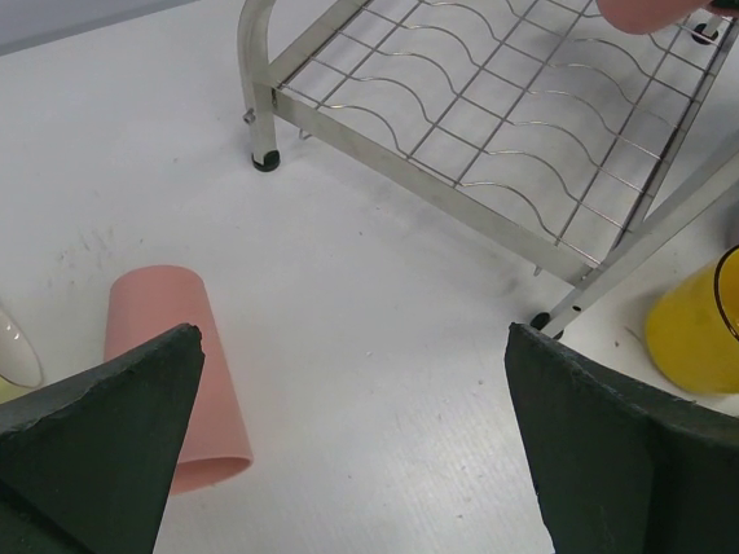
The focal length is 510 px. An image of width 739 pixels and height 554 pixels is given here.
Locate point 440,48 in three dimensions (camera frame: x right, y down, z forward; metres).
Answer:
(0.069, -0.221, 0.489)

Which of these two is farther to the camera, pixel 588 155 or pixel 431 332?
pixel 588 155

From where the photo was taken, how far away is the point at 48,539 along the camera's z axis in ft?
0.24

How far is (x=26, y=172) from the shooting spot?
0.41 metres

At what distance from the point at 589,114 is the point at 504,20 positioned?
0.13m

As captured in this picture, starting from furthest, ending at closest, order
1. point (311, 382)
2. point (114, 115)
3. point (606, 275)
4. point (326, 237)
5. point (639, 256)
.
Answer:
point (114, 115) → point (326, 237) → point (311, 382) → point (606, 275) → point (639, 256)

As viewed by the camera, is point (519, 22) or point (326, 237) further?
point (519, 22)

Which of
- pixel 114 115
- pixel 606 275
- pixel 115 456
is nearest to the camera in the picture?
pixel 115 456

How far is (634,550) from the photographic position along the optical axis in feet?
0.27

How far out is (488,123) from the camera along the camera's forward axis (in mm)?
457

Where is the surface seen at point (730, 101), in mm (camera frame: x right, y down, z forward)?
(345, -168, 488)

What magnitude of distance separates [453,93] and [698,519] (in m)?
0.45

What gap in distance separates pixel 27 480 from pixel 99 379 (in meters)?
0.03

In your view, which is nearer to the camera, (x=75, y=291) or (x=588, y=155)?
(x=75, y=291)

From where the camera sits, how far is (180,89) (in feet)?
1.48

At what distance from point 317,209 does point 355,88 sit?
0.13 m

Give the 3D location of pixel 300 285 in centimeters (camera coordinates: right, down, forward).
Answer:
(-5.2, 0.6, 38.2)

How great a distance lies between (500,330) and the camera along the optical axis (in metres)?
0.38

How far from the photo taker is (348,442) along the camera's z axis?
340mm

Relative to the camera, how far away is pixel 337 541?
316 mm

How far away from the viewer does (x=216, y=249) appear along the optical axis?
390mm

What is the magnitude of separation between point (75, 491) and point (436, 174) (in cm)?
38.4

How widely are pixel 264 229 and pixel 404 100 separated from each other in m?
0.18
